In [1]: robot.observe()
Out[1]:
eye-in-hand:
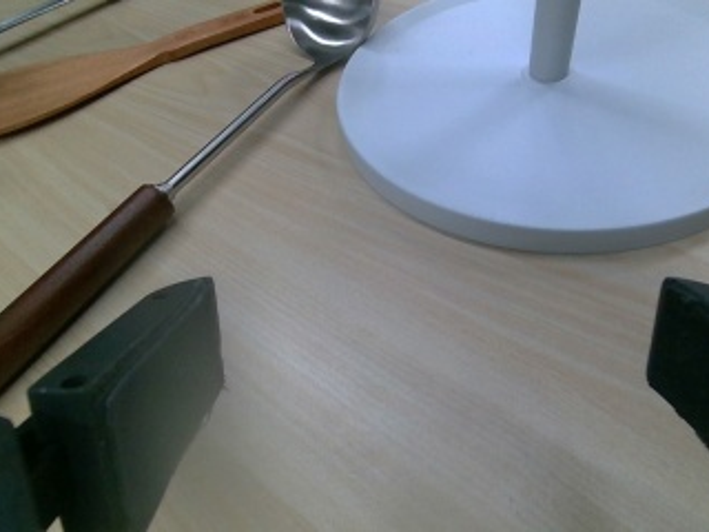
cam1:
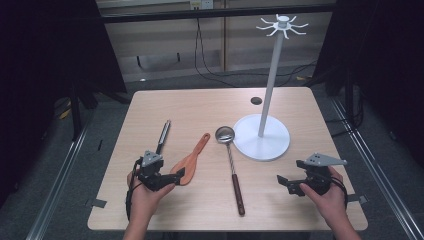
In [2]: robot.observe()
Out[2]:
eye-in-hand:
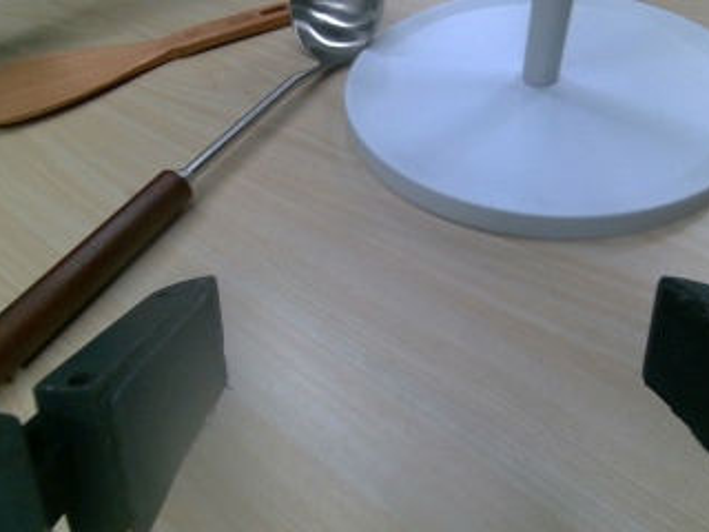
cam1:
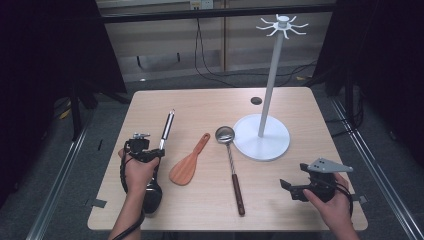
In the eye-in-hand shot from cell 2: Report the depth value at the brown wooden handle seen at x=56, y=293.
Looks like 0.191 m.
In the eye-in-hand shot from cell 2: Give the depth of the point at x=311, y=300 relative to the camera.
It's about 0.188 m away.
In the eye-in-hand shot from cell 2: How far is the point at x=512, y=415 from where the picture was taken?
0.148 m.
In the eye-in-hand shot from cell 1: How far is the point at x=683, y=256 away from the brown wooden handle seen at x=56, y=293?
approx 0.227 m
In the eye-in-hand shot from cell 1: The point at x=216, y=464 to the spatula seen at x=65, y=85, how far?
That's roughly 0.268 m.
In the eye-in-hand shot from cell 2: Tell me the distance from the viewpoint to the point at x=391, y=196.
It's about 0.218 m away.
